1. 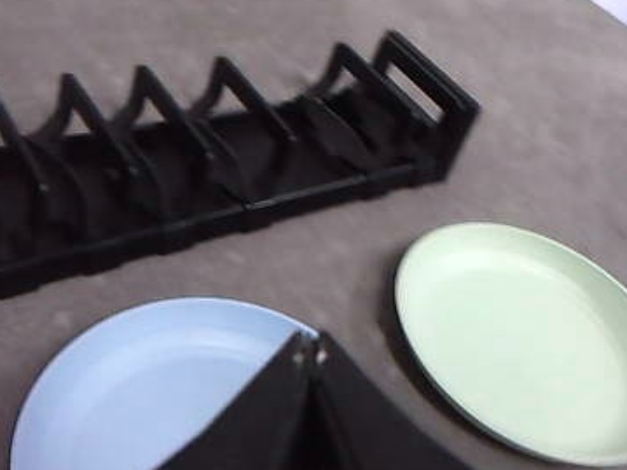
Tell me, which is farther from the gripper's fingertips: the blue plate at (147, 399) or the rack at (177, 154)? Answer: The rack.
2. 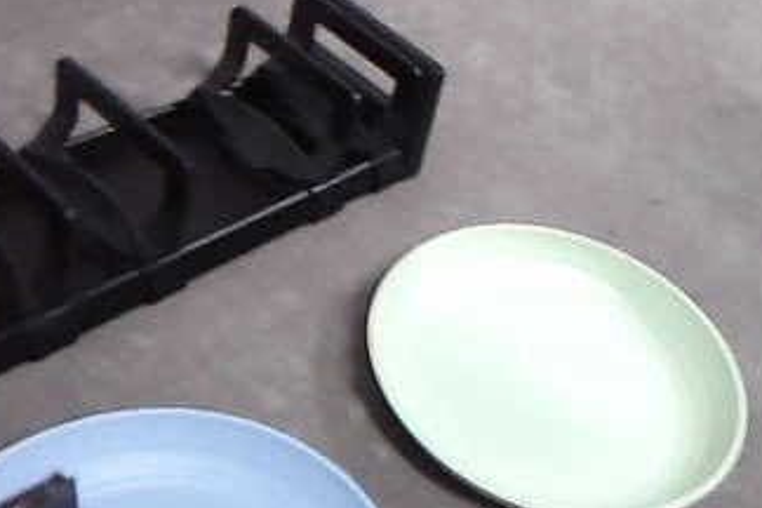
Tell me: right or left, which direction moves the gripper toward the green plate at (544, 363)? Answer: Right.
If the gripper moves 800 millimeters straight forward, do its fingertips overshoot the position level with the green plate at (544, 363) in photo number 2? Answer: Yes.
